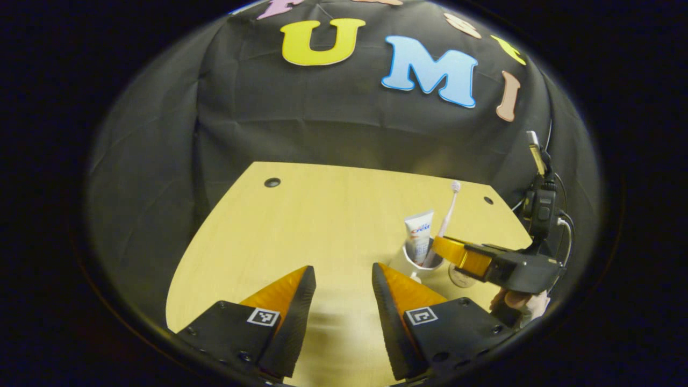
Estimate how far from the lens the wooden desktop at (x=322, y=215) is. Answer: 46.6 centimeters.
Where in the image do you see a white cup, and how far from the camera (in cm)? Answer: (x=416, y=262), 25.0 centimeters
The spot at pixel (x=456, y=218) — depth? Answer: 49.2 centimeters.
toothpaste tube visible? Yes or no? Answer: Yes.
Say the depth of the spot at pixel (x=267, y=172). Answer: 63.3 centimeters.
